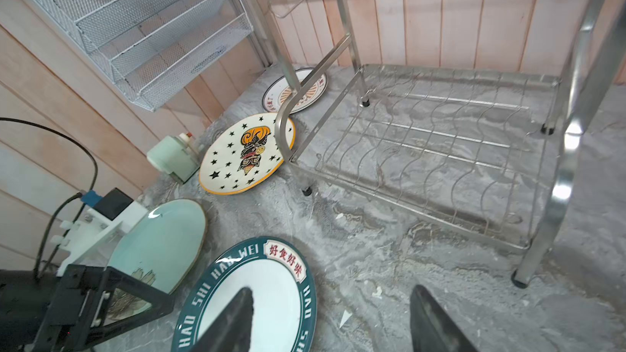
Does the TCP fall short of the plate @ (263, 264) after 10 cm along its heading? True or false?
True
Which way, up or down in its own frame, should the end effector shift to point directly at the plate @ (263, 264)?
Down
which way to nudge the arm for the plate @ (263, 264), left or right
Left
